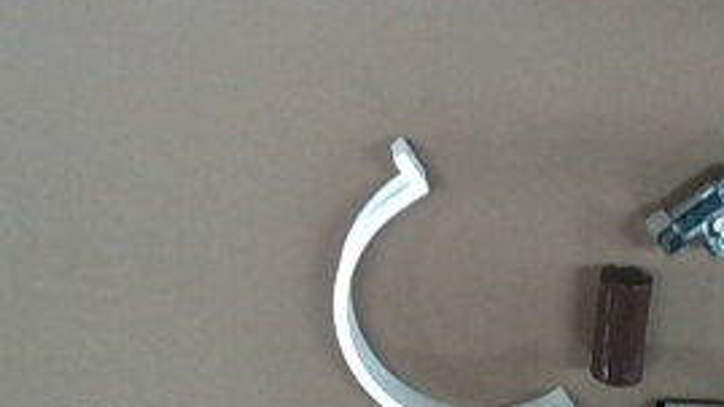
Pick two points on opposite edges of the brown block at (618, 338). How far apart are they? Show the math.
Actual size ≈ 6.7 cm
Edges: (614, 387), (626, 269)
Size in pixels = √((626 - 614)² + (387 - 269)²) = 119 px
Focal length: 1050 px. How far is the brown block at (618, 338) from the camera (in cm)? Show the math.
Depth = focal length × actual size / size in pixels = 1050 × 6.7 / 119 = 59.1 cm
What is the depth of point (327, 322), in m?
0.586
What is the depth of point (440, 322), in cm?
58.8
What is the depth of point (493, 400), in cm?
60.0
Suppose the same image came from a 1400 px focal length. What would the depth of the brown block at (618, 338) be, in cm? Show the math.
Depth = focal length × actual size / size in pixels = 1400 × 6.7 / 119 = 78.8 cm
